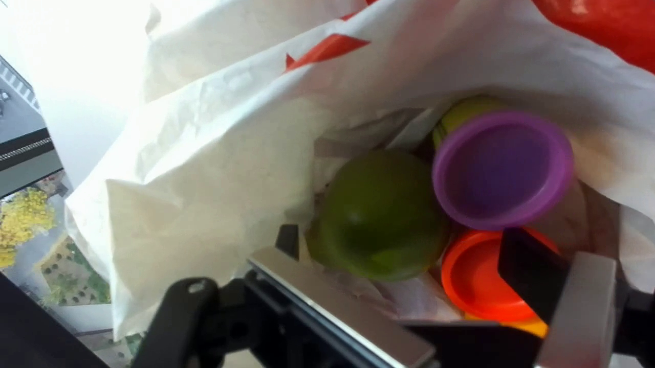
Between the round green fruit at (x=386, y=214) and the surface at (x=412, y=330), the one that comes first in depth is the surface at (x=412, y=330).
The real-world distance between the orange-lidded tub at (x=483, y=279) and the crinkled white bag at (x=215, y=168) is approximately 5.1 in.
The distance from the camera to the orange-lidded tub at (x=483, y=279) is 6.8 in.
The z-distance from the camera to the purple-lidded tub at (x=501, y=170) is 5.6 in.
The direct distance between the round green fruit at (x=386, y=214) and the purple-lidded tub at (x=501, y=170) works out to 1.9 in.
The depth gap between the crinkled white bag at (x=215, y=168) and the farther surface at (x=258, y=21) is 1.0 in.
The distance from the camera to the surface at (x=330, y=297) is 3.6 in.
The extra depth of the surface at (x=42, y=67) over the surface at (x=428, y=252) is 3.4 in.
